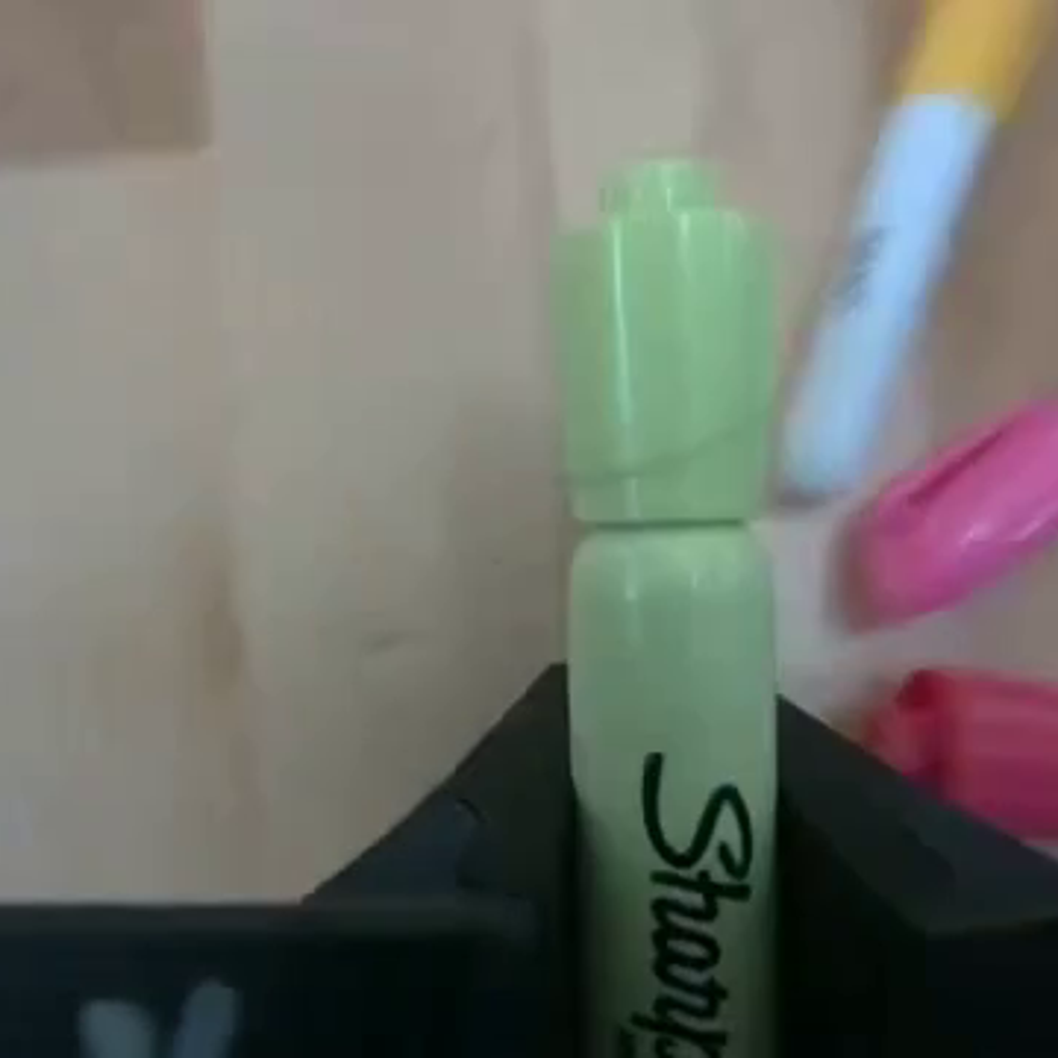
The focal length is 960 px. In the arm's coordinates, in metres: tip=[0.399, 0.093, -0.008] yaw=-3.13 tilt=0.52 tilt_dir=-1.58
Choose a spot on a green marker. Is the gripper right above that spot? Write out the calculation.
Green marker: at (659, 559)
Spot straight below the gripper: (648, 699)
Error right in the image ≈ -0.003 m
Error up in the image ≈ 0.011 m
Image right, in the arm's axes = (cos(yaw), sin(yaw)) = (cos(-3.13), sin(-3.13)) = (-1.000, -0.012)
Image up, in the arm's axes = (-sin(yaw), cos(yaw)) = (0.012, -1.000)
Move = error right × image right + error up × image up = -0.003 × (-1.000, -0.012) + 0.011 × (0.012, -1.000) = (0.003, -0.011) m
Goal = tip + move = (0.399, 0.093) + (0.003, -0.011) = (0.402, 0.082) m
Length of the move = √(0.003² + (-0.011)²) = 0.011 m
Lined up (within 0.02 m)? 0.011 < 0.02, so yes
